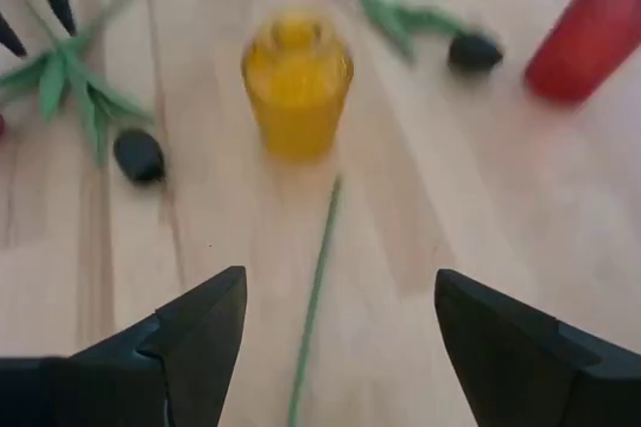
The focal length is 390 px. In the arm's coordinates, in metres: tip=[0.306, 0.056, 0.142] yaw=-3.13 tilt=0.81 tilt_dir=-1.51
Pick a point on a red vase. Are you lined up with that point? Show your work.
Red vase: pixel (585, 44)
Where the gripper would land if lowered vertically: (336, 346)
Gap right in the picture ≈ 0.187 m
Gap up in the picture ≈ 0.204 m
Picture right, in the arm's axes = (cos(yaw), sin(yaw)) = (cos(-3.13), sin(-3.13)) = (-1.000, -0.012)
Picture up, in the arm's axes = (-sin(yaw), cos(yaw)) = (0.012, -1.000)
Move = gap right × picture right + gap up × picture up = 0.187 × (-1.000, -0.012) + 0.204 × (0.012, -1.000) = (-0.185, -0.206) m
New position = tip + move = (0.306, 0.056) + (-0.185, -0.206) = (0.121, -0.150) m
Length of the move = √((-0.185)² + (-0.206)²) = 0.277 m
Lined up (within 0.02 m)? 0.277 ≥ 0.02, so no
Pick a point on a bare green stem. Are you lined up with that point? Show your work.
Bare green stem: pixel (316, 285)
Where the gripper would land if lowered vertically: (336, 346)
Gap right in the picture ≈ -0.014 m
Gap up in the picture ≈ 0.040 m
Picture right, in the arm's axes = (cos(yaw), sin(yaw)) = (cos(-3.13), sin(-3.13)) = (-1.000, -0.012)
Picture up, in the arm's axes = (-sin(yaw), cos(yaw)) = (0.012, -1.000)
Move = gap right × picture right + gap up × picture up = -0.014 × (-1.000, -0.012) + 0.040 × (0.012, -1.000) = (0.014, -0.040) m
New position = tip + move = (0.306, 0.056) + (0.014, -0.040) = (0.320, 0.016) m
Length of the move = √(0.014² + (-0.040)²) = 0.042 m
Lined up (within 0.02 m)? 0.042 ≥ 0.02, so no
